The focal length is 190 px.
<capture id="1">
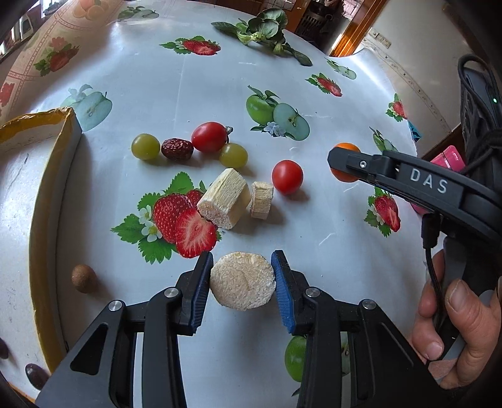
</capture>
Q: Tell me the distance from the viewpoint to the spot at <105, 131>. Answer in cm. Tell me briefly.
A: Roughly 15.5 centimetres.
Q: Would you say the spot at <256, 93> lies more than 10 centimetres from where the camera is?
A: yes
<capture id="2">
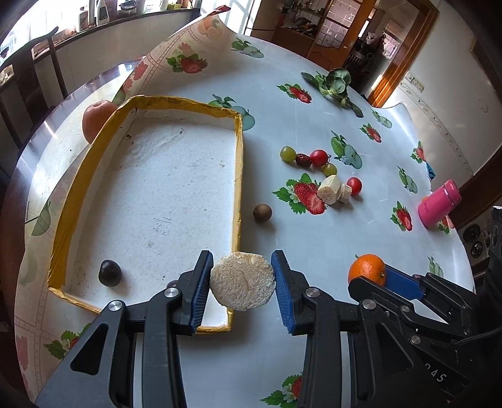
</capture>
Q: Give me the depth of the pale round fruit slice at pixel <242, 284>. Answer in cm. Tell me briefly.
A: The pale round fruit slice at pixel <242, 284> sits about 9.7 centimetres away.
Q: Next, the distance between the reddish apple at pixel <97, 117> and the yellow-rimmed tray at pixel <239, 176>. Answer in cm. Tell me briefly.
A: Best guess: 22.4 centimetres.
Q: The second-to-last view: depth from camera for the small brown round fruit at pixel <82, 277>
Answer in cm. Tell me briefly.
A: 9.0 centimetres.
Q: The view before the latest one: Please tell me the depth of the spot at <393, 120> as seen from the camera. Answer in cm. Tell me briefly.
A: I'd say 33.6 centimetres.
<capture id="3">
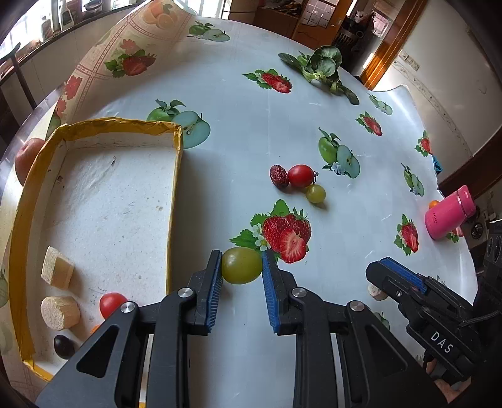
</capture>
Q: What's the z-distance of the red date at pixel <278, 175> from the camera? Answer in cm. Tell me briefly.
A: 22.1 centimetres from the camera.
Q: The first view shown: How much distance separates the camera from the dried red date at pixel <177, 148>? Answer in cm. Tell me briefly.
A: Depth: 15.3 centimetres.
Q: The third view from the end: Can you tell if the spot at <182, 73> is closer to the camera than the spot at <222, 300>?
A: no
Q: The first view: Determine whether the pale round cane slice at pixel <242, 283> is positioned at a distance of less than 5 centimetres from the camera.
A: no
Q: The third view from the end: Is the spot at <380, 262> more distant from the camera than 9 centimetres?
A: yes
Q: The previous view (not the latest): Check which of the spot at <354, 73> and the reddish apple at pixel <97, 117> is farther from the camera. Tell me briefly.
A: My answer is the spot at <354, 73>.
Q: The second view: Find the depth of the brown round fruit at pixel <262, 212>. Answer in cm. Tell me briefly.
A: It's about 22.2 centimetres away.
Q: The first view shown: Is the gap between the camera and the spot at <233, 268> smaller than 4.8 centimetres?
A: no
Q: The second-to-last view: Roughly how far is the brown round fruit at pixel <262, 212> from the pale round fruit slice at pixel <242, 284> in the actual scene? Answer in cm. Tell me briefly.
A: Around 13.2 centimetres.
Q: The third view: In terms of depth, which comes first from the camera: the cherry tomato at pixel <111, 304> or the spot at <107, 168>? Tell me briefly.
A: the cherry tomato at pixel <111, 304>
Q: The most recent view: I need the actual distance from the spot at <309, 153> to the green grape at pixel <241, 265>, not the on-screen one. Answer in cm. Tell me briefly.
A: It's about 21.5 centimetres.
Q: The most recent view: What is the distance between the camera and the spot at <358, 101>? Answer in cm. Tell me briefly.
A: 36.3 centimetres or so.
